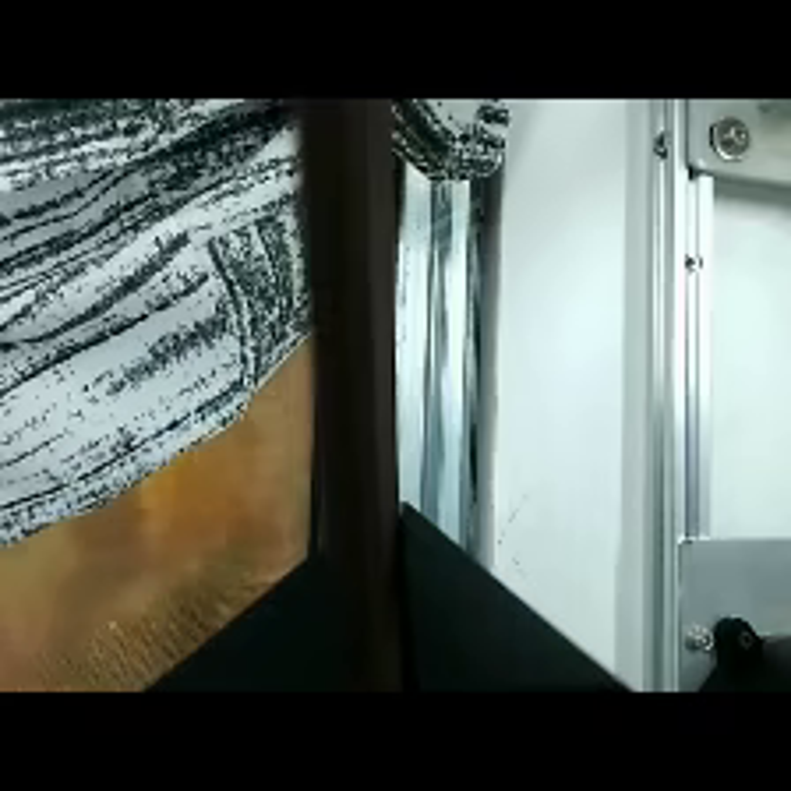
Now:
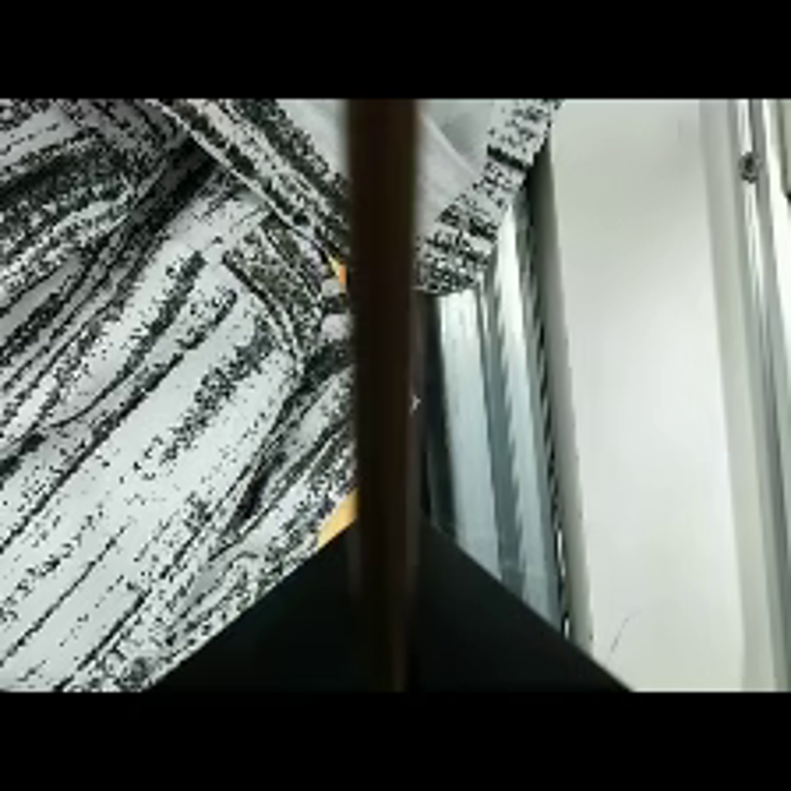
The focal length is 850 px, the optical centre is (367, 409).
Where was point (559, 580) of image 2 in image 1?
[471, 449]
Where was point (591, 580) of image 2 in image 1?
[497, 455]
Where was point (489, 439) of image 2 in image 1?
[426, 320]
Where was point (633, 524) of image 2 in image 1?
[538, 414]
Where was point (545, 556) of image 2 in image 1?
[461, 426]
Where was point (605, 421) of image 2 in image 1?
[523, 324]
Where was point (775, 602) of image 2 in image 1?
[649, 503]
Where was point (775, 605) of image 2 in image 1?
[648, 506]
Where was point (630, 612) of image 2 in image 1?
[527, 488]
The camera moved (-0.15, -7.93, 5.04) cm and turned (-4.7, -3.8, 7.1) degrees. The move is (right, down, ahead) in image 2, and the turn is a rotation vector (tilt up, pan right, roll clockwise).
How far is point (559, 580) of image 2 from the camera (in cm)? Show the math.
Match in image 1: (471, 449)
Lens distortion: small
Without the rotation = (471, 449) rotated by (4.7, 3.8, -7.1) degrees = (529, 363)
Parallax in y = 363 - 580 = -217 px
Pixels from centre = 363 - 409 = -46 px
Depth = (focal length · move down - pixels from centre · move ahead) / parallax = (850 · (-7.93) - (-46) · 5.04) / (-217) = (-6740.5 - (-231.84)) / (-217) = -6508.66 / (-217) = 30.0 cm
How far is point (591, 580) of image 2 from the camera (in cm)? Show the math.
Match in image 1: (497, 455)
Lens distortion: small
Without the rotation = (497, 455) rotated by (4.7, 3.8, -7.1) degrees = (556, 365)
Parallax in y = 365 - 580 = -215 px
Pixels from centre = 365 - 409 = -44 px
Depth = (focal length · move down - pixels from centre · move ahead) / parallax = (850 · (-7.93) - (-44) · 5.04) / (-215) = (-6740.5 - (-221.76)) / (-215) = -6518.74 / (-215) = 30.3 cm
